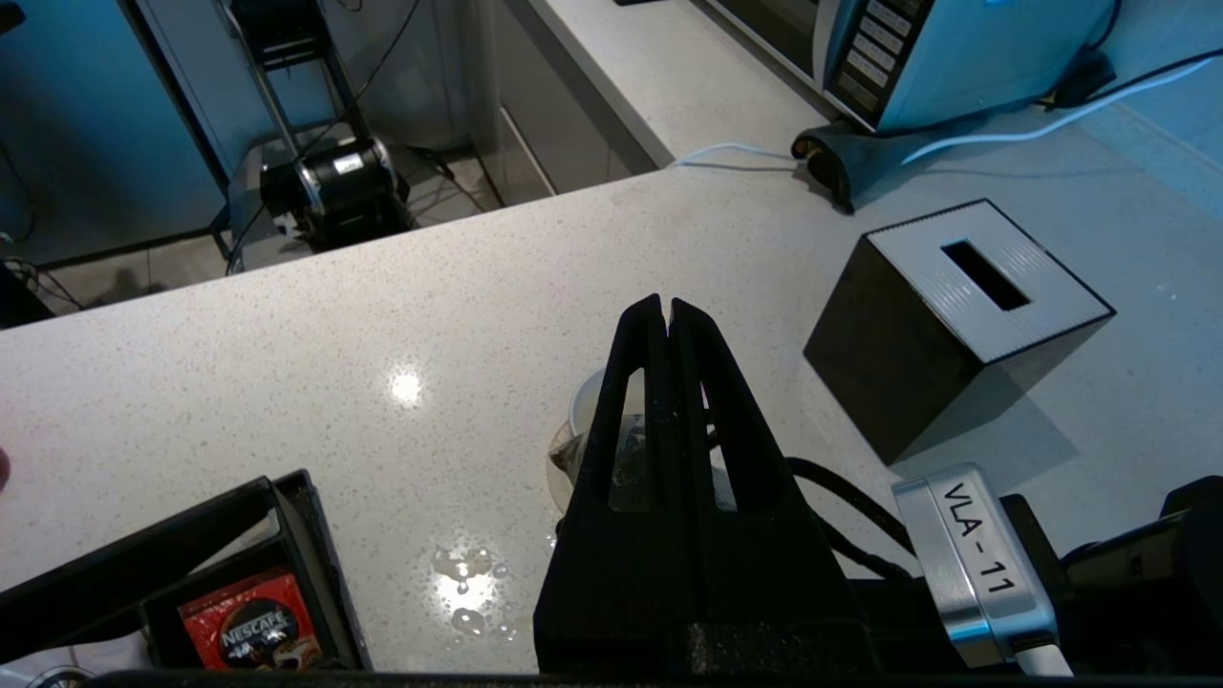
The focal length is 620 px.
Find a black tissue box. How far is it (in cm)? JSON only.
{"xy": [955, 315], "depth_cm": 42.6}
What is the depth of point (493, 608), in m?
0.443
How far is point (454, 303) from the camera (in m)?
0.602
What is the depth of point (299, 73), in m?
1.395
